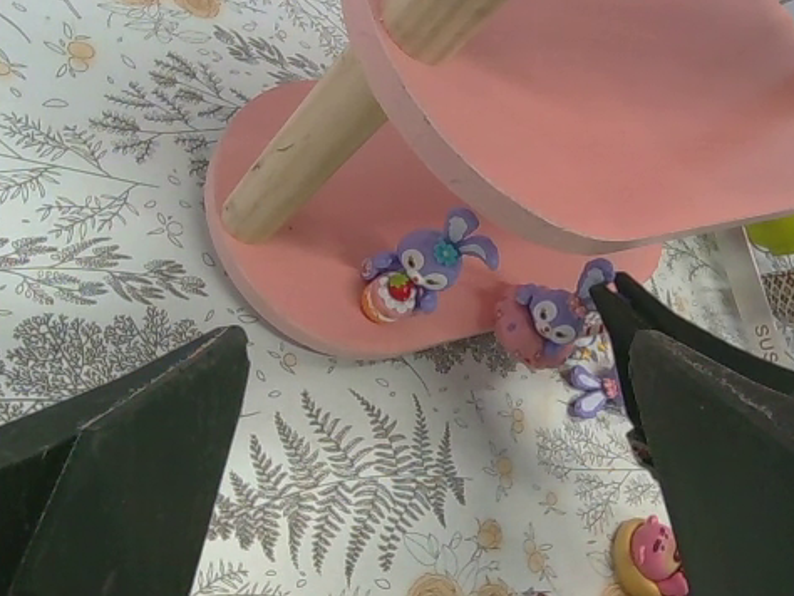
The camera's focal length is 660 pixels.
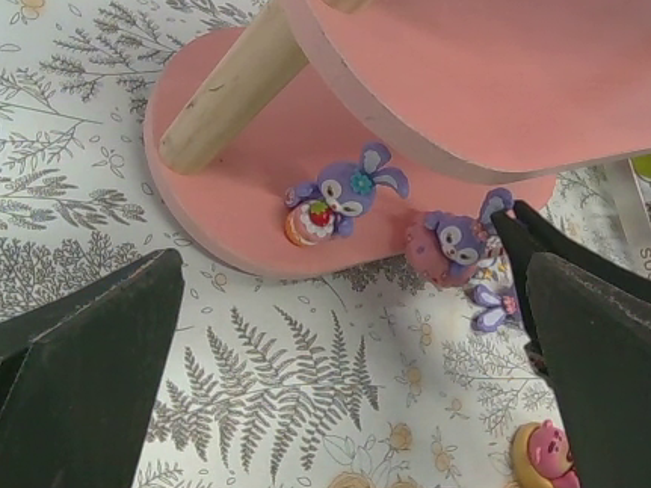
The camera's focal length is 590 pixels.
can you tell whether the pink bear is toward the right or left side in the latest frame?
Right
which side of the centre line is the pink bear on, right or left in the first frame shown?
Right
